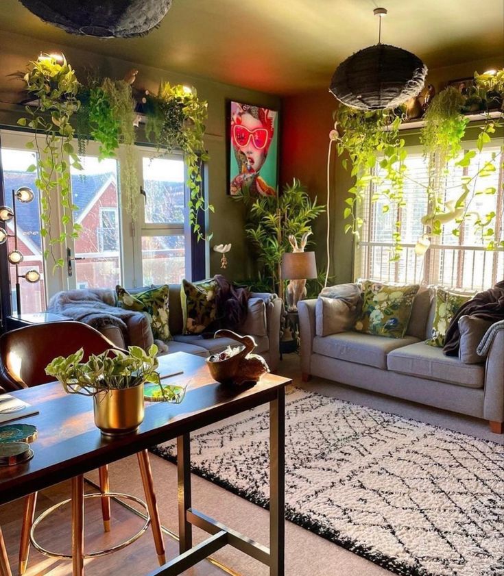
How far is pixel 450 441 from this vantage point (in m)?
3.26

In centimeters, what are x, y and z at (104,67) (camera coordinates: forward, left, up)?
(414, 117, 175)

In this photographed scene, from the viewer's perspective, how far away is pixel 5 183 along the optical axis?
3.74m

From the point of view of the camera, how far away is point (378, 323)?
4336 millimetres

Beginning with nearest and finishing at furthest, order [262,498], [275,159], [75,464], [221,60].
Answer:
[75,464] → [262,498] → [221,60] → [275,159]

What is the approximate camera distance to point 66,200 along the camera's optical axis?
363 centimetres

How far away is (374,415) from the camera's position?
370cm

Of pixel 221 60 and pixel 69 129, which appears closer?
pixel 69 129

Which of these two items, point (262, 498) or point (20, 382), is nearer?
point (20, 382)

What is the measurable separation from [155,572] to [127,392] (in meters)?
0.78

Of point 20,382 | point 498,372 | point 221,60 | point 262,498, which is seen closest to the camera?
point 20,382

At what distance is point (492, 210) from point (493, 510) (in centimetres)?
262

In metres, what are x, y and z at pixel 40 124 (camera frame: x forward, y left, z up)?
(3.79, 1.54, 1.18)

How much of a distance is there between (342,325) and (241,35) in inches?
94.4

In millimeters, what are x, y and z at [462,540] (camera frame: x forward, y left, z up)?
(2246, -905, -1088)

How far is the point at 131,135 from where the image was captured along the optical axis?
3.99m

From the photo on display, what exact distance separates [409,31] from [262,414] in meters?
2.90

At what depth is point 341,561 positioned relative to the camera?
2.13m

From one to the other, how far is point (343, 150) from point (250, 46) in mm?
1385

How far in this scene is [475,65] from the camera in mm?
4301

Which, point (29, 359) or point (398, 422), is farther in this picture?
point (398, 422)

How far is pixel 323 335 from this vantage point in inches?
171

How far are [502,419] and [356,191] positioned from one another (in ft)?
7.61
